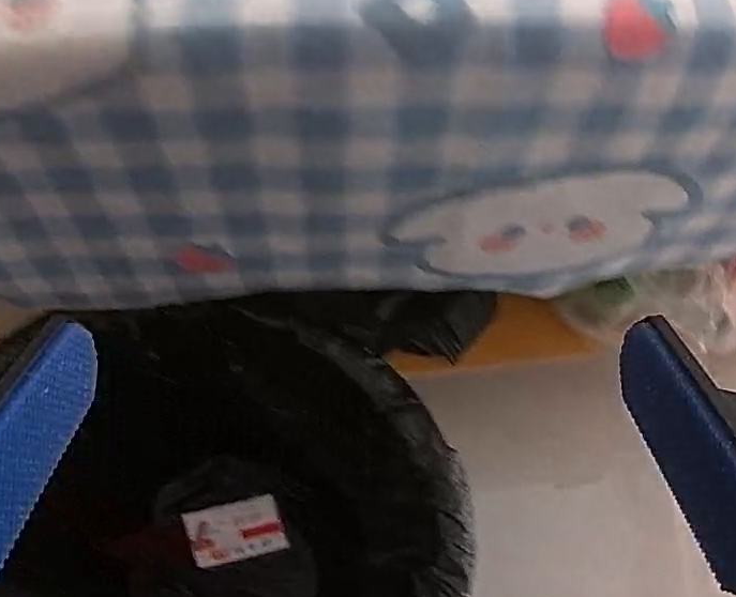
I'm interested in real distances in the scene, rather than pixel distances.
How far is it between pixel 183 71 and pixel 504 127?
0.324 ft

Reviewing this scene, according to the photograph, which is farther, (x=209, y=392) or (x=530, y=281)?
(x=209, y=392)

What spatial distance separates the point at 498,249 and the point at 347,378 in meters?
0.106

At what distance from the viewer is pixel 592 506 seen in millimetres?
553

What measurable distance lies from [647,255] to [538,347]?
0.519 ft

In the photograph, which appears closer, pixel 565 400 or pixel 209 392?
pixel 209 392

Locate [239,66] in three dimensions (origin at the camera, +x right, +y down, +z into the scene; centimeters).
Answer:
(-3.5, -6.2, 16.8)

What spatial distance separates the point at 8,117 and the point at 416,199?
0.464 ft

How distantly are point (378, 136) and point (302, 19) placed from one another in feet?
0.158

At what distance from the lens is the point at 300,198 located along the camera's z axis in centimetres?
22.8

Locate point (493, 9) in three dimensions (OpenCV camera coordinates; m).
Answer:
(0.034, -0.077, 0.163)

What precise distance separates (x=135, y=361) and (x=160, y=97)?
22.2 cm

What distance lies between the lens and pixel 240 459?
19.93 inches

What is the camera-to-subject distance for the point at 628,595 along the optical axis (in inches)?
20.33

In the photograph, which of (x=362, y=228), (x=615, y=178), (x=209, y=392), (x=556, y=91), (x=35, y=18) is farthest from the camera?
(x=209, y=392)

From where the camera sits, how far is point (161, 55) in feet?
0.533

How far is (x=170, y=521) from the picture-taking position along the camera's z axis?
0.525 metres

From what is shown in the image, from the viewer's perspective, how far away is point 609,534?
54.1 cm

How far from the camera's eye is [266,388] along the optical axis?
15.31 inches

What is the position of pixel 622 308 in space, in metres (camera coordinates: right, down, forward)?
(0.163, 0.012, 0.405)

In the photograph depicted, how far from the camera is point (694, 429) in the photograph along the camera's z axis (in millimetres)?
87

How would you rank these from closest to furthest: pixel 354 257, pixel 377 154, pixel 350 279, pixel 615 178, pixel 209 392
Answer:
pixel 377 154, pixel 615 178, pixel 354 257, pixel 350 279, pixel 209 392

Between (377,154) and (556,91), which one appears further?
(377,154)
